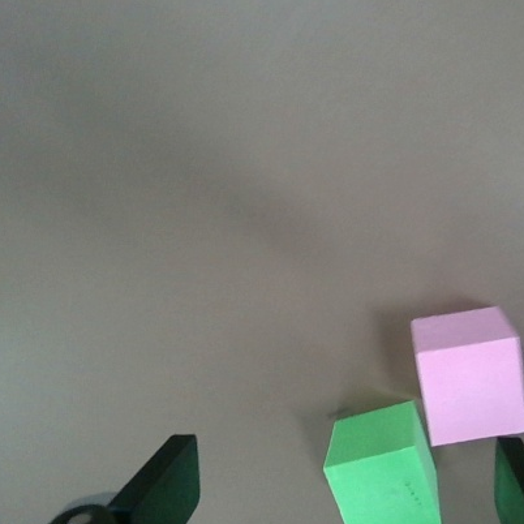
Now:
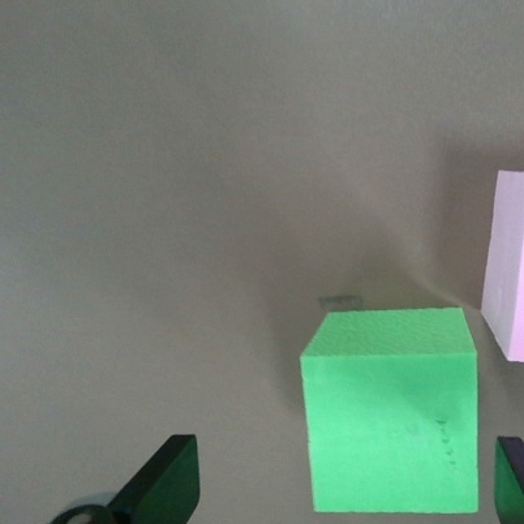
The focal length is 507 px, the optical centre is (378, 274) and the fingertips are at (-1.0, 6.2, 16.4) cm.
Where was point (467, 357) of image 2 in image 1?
[411, 449]
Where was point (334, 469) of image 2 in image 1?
[357, 522]
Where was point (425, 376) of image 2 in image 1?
[391, 463]
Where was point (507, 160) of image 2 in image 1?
[416, 312]
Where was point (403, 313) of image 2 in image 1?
[378, 414]
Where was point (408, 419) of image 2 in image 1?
[389, 486]
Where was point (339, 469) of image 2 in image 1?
[360, 522]
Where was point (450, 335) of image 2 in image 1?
[403, 432]
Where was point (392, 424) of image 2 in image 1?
[381, 491]
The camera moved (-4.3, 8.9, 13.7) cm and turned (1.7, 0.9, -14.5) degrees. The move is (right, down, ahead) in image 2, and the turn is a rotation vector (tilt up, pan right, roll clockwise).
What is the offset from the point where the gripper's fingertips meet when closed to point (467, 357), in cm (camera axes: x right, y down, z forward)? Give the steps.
Same point in image 1: (411, 449)
Lens distortion: small
Corrected for the turn = (411, 449) rotated by (-1.7, -0.9, 14.5) degrees = (356, 468)
Parallax in x = 356 − 467 = -111 px
Pixels from centre = 356 − 378 = -22 px
Depth = (focal length × move right − pixels from centre × move ahead) / parallax = (507 × (-4.3) − (-22) × 13.7) / (-111) = (-2180.1 − (-301.4)) / (-111) = -1878.7 / (-111) = 16.9 cm
Right of the camera = (x − centre x) × depth / focal length = (467 − 378) × 16.9 / 507 = 3.0 cm
Down from the camera = (y − centre y) × depth / focal length = (357 − 274) × 16.9 / 507 = 2.8 cm
Offset = (right, down, depth) − fingertips = (3.0, 2.8, 16.9) − (-1.0, 6.2, 16.4) = (4.0, -3.4, 0.5) cm
Between the fingers? no
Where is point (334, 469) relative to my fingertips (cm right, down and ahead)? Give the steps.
Same point in image 1: (357, 522)
Lens distortion: small
Corrected for the turn = (357, 522) rotated by (-1.7, -0.9, 14.5) degrees = (284, 527)
Parallax in y = 527 − 469 = 58 px
Pixels from centre = 527 − 274 = 253 px
Depth = (focal length × move down − pixels from centre × move ahead) / parallax = (507 × 8.9 − 253 × 13.7) / 58 = (4512.3 − 3466.1) / 58 = 1046.2 / 58 = 18.0 cm
Right of the camera = (x − centre x) × depth / focal length = (334 − 378) × 18.0 / 507 = -1.6 cm
Down from the camera = (y − centre y) × depth / focal length = (469 − 274) × 18.0 / 507 = 6.9 cm
Offset = (right, down, depth) − fingertips = (-1.6, 6.9, 18.0) − (-1.0, 6.2, 16.4) = (-0.6, 0.7, 1.6) cm
Between the fingers? maybe
